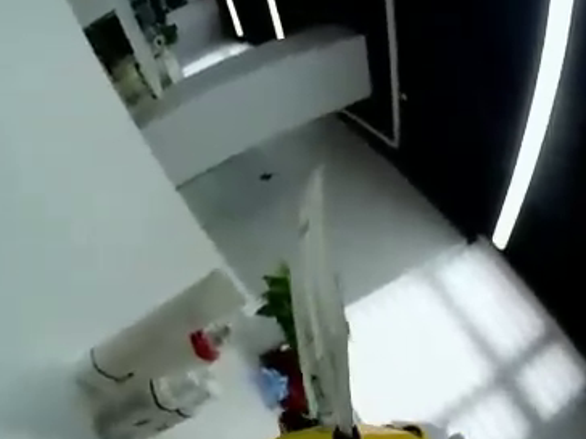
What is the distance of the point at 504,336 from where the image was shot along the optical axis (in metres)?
2.18

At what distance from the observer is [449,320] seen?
2.36m

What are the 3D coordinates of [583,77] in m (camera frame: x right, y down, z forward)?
(1.842, -1.082, 1.513)

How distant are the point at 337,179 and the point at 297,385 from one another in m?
2.61

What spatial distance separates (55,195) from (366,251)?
8.795 ft

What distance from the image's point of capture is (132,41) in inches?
78.06

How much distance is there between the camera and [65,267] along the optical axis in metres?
0.33

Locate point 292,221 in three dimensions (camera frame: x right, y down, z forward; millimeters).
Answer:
(-7, 15, 3184)

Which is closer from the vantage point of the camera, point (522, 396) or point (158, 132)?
point (522, 396)

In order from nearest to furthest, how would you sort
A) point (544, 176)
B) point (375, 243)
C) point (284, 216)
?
point (544, 176) → point (375, 243) → point (284, 216)

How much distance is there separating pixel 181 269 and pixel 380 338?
6.501ft

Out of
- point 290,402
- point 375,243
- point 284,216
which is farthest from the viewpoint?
point 284,216

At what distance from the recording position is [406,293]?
2573 millimetres

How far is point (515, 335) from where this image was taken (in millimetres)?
2161

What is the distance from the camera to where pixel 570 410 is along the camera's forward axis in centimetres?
164.5

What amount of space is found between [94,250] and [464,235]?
298.9 cm

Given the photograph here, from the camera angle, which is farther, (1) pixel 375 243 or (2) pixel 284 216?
(2) pixel 284 216

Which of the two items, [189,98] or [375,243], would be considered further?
[375,243]

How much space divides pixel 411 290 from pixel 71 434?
2.67 m

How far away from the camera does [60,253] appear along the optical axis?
1.106ft

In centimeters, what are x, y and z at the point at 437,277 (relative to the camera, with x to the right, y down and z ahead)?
(118.7, 45.7, 260.9)

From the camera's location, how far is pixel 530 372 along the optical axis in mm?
1943

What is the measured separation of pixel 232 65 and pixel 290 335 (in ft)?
8.42
